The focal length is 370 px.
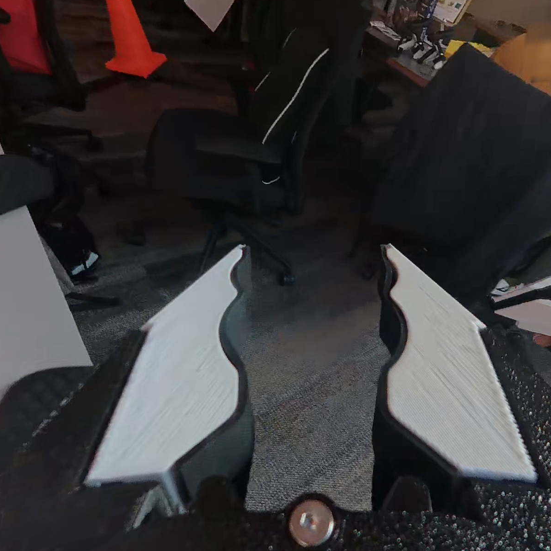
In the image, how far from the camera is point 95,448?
0.227 ft

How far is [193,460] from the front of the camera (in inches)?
2.57

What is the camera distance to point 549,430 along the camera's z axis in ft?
0.204

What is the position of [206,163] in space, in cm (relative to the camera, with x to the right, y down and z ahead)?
(-20.9, -35.9, 124.2)

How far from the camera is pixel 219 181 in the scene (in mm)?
1186

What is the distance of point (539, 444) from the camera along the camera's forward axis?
0.060 m

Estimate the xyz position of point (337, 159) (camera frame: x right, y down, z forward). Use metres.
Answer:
(0.428, -0.767, 2.440)

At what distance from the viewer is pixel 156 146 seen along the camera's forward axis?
1.294 meters

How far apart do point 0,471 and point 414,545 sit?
487mm

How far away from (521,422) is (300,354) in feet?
4.393

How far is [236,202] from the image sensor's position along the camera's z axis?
1213 millimetres

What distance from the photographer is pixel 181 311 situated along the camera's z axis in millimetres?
103

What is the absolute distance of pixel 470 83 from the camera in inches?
39.40

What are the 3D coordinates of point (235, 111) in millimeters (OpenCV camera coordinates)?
(-252, -1126, 2637)
